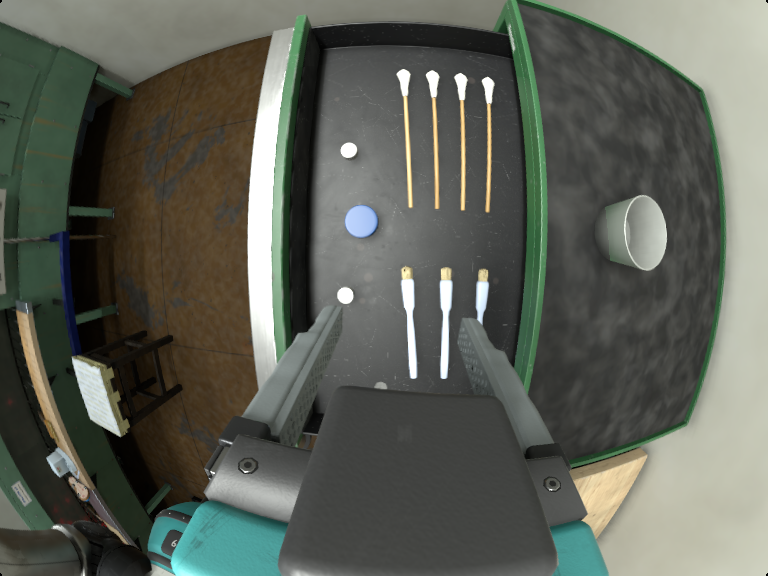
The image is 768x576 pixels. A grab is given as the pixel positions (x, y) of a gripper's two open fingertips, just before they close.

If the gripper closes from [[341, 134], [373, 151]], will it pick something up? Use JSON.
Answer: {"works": false, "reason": "slips"}

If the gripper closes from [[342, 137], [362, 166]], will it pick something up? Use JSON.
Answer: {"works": true}

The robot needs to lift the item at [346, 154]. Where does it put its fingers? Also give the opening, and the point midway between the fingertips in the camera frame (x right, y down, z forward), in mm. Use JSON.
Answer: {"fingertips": [[336, 155], [365, 151]], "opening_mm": 42, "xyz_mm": [-46, -188, 372]}

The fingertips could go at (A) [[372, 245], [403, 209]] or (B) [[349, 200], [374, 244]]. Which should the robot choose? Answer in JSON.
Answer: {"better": "B", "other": "slips"}

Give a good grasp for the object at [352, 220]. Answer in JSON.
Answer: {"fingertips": [[347, 240], [377, 203]]}

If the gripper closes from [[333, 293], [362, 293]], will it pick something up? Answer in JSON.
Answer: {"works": true}

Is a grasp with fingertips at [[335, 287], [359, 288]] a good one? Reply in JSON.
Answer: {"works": true}

